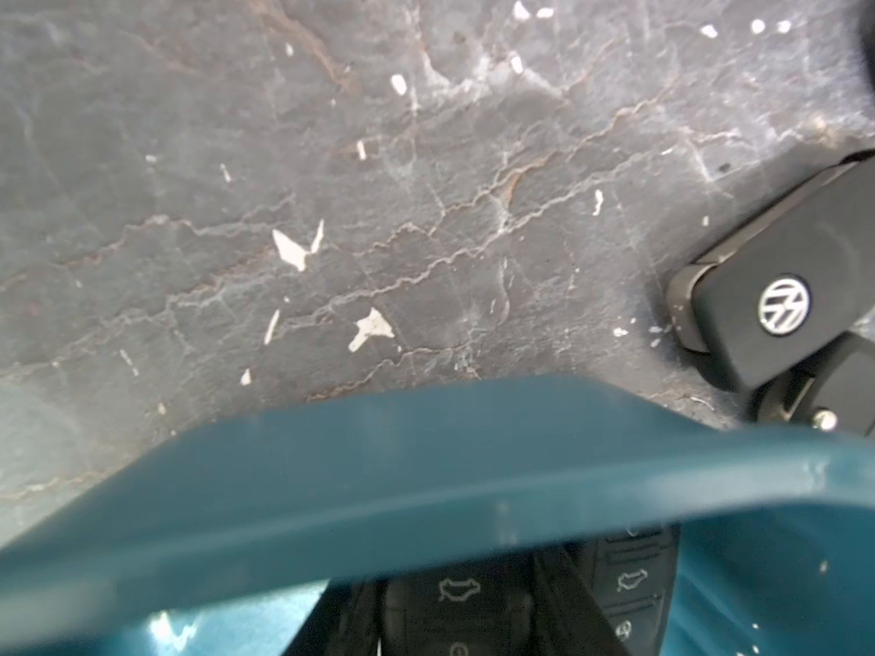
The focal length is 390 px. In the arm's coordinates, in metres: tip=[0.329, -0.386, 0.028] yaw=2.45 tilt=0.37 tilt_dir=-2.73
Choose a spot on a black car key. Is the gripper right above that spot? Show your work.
Black car key: at (460, 655)
Going straight down, the gripper lands at: (454, 554)
Gap right in the picture ≈ -0.003 m
Gap up in the picture ≈ -0.003 m
Picture right, in the arm's axes = (cos(yaw), sin(yaw)) = (cos(2.45), sin(2.45)) = (-0.770, 0.638)
Picture up, in the arm's axes = (-sin(yaw), cos(yaw)) = (-0.638, -0.770)
Move = gap right · picture right + gap up · picture up = -0.003 · (-0.770, 0.638) + (-0.003) · (-0.638, -0.770) = (0.004, 0.000) m
Target = tip + move = (0.329, -0.386) + (0.004, 0.000) = (0.333, -0.386) m
Length of the move = √(0.004² + 0.000²) = 0.004 m
Lined up (within 0.02 m)? 0.004 < 0.02, so yes
